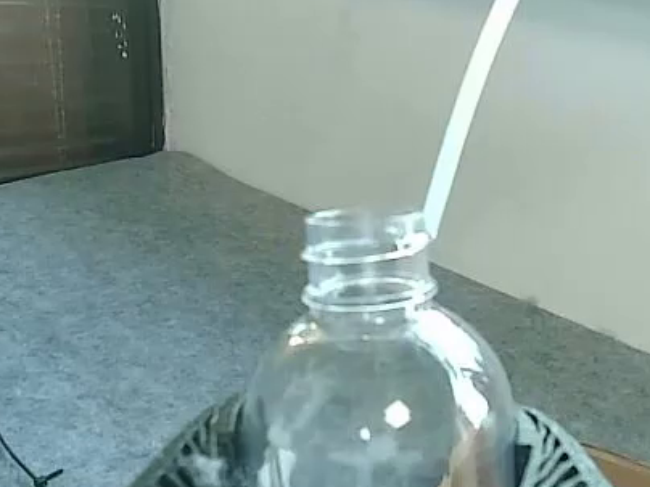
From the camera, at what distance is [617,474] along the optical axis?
1.098ft

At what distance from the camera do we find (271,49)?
691mm

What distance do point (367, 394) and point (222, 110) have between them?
678 millimetres

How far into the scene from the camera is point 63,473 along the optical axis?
1.218 ft

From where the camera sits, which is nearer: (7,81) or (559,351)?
(559,351)

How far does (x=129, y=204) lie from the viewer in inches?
26.82

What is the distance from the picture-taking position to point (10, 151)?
742 mm

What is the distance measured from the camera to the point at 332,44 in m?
0.639

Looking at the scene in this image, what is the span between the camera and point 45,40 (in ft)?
2.398

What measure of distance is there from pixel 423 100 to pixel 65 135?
15.27 inches

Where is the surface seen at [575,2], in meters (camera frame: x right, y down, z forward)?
(0.169, -0.163, 0.485)

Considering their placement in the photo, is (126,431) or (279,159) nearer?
(126,431)

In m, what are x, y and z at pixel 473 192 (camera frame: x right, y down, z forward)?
(0.119, -0.041, 0.572)

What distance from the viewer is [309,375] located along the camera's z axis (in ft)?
0.354

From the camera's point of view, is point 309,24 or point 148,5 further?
point 148,5

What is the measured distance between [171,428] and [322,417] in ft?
1.049

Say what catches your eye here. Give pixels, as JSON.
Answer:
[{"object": "black zip tie", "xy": [24, 463]}]

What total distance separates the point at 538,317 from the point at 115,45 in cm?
51.3
